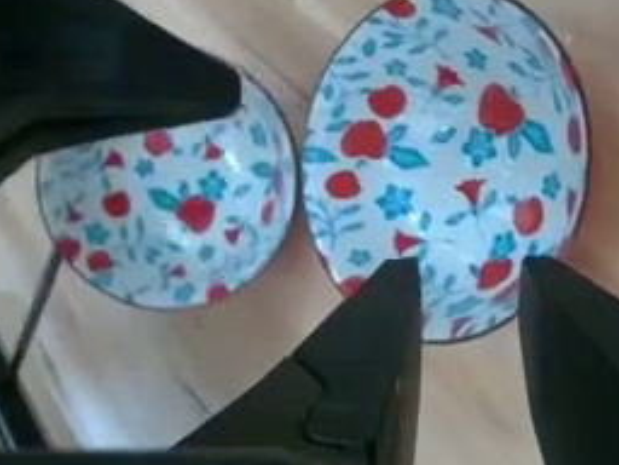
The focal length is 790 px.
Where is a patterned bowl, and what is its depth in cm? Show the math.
Pixel: (443, 151)
Opposite edges: (320, 84), (574, 229)
Apparent size = √((574 - 320)² + (229 - 84)²) = 292 px
Physical size ≈ 10.5 cm
Distance = focal length × physical size / apparent size = 790 × 10.5 / 292 = 28.4 cm
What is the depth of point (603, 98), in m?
0.282
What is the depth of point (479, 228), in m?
0.268
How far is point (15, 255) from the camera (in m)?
0.572
